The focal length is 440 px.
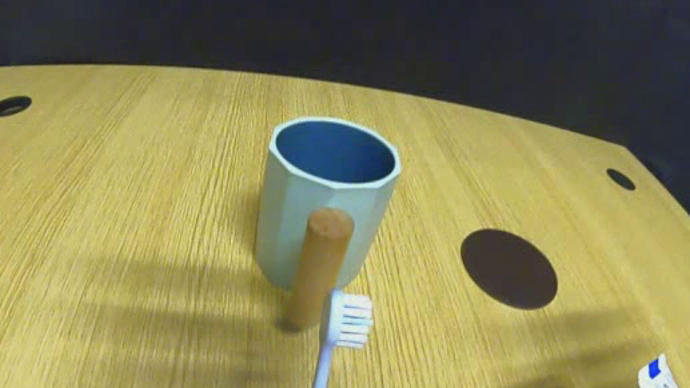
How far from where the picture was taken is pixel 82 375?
18.3cm

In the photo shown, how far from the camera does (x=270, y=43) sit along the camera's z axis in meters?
0.54

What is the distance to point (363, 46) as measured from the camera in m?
0.56

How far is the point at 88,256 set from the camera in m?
0.25

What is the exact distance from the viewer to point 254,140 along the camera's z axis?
40.7 centimetres

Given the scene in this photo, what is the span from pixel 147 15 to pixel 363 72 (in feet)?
1.03

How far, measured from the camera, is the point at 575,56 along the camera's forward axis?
1.784ft

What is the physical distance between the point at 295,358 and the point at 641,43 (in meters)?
0.69

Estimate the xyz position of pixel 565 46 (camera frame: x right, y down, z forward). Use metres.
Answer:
(0.326, -0.252, 0.536)

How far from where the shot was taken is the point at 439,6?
52.1 cm

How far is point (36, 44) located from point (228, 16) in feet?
0.96

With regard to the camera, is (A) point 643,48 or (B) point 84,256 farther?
(A) point 643,48

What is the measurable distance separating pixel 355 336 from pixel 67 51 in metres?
0.60

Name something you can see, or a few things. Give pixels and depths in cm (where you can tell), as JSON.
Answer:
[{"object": "toothbrush", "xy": [335, 334], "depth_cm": 13.9}, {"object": "dark round coaster", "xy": [509, 268]}, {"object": "cup", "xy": [324, 199]}, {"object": "wooden handle", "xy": [315, 268], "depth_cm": 21.7}]

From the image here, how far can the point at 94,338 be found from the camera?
205 millimetres

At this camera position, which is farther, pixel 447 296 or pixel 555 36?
pixel 555 36

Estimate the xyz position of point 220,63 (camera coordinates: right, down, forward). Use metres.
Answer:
(-0.167, -0.209, 0.548)
